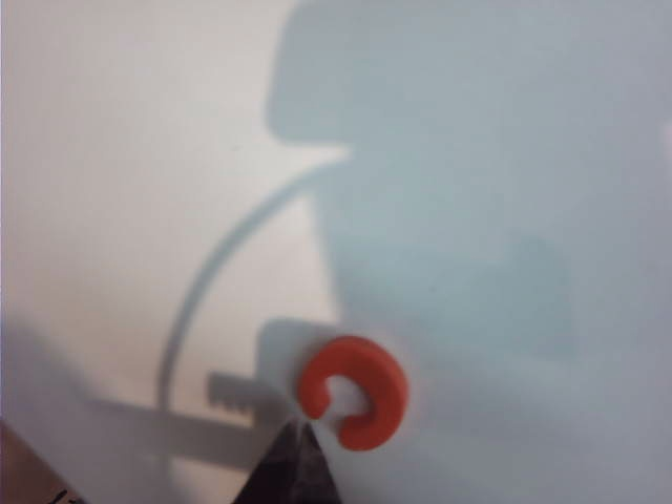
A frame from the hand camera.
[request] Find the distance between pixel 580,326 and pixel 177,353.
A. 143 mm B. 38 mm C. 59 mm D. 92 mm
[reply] D.
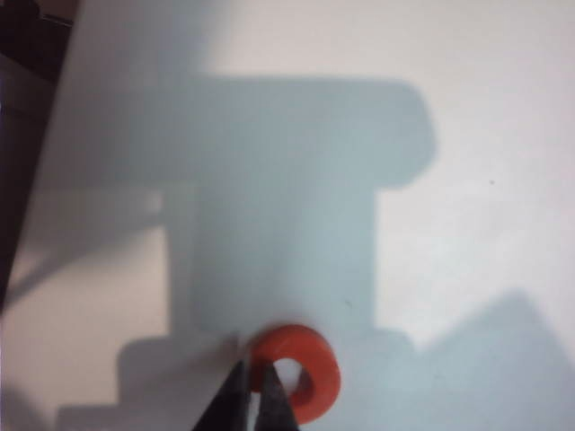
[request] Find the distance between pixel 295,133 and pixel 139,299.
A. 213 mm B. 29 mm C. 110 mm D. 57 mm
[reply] D.
